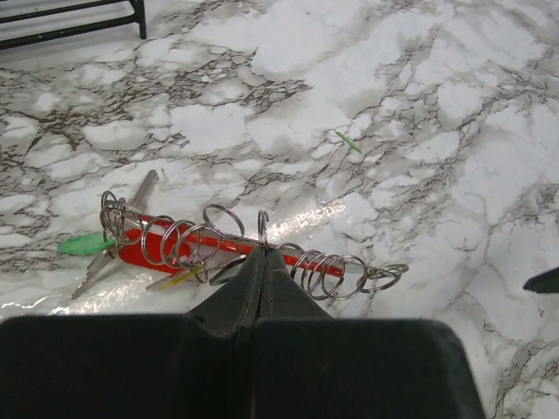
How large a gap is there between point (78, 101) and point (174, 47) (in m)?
0.085

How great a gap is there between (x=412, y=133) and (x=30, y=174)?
31.1 cm

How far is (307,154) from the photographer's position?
0.283 meters

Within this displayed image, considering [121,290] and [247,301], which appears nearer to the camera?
[247,301]

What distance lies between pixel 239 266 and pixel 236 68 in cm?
16.4

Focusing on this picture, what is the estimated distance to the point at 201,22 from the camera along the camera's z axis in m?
0.284

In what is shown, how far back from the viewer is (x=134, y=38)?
26.1cm

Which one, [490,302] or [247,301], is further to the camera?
[490,302]

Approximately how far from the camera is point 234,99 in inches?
10.81

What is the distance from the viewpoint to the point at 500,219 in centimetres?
33.5

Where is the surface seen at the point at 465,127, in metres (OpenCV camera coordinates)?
(0.192, -0.089, 0.353)

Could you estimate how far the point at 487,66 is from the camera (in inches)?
15.43

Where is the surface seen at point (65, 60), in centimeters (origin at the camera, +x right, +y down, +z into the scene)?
(-15.3, -10.8, 23.9)

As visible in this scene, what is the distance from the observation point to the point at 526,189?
0.358m

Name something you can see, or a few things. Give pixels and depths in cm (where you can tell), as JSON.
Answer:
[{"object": "yellow-headed key", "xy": [179, 279], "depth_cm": 22.6}, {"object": "keyring", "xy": [157, 254]}, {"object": "green-headed key", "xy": [86, 243], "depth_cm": 21.3}]

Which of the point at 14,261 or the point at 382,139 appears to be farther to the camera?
the point at 382,139

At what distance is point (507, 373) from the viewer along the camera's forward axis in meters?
0.291

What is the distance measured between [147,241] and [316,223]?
0.125 m
